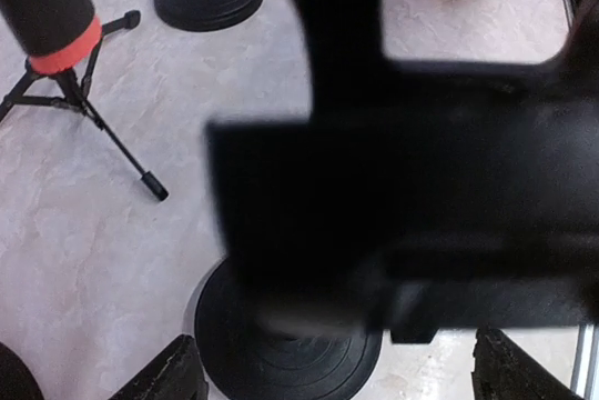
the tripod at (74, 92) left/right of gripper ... left
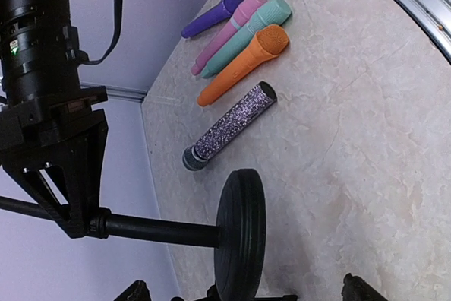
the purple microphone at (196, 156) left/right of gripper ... left
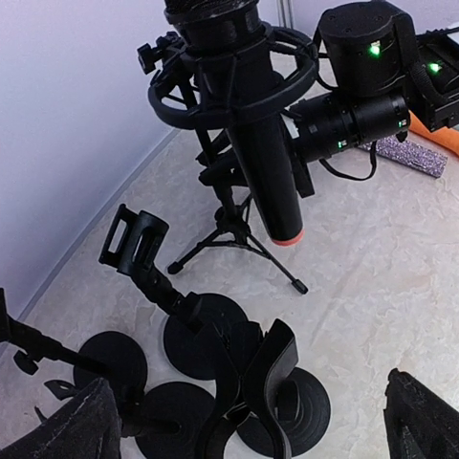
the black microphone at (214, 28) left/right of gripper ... left
